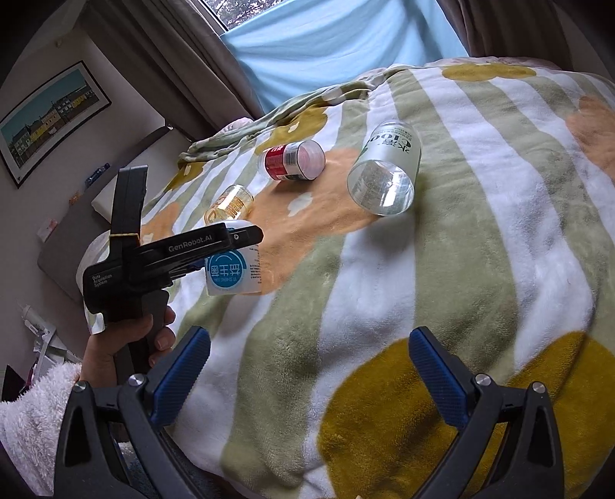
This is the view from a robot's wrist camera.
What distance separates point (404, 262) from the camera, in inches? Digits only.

6.7

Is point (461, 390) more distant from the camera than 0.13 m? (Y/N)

N.

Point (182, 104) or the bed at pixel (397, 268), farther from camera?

point (182, 104)

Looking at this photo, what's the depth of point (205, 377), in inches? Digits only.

8.0

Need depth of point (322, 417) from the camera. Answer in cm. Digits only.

14.1

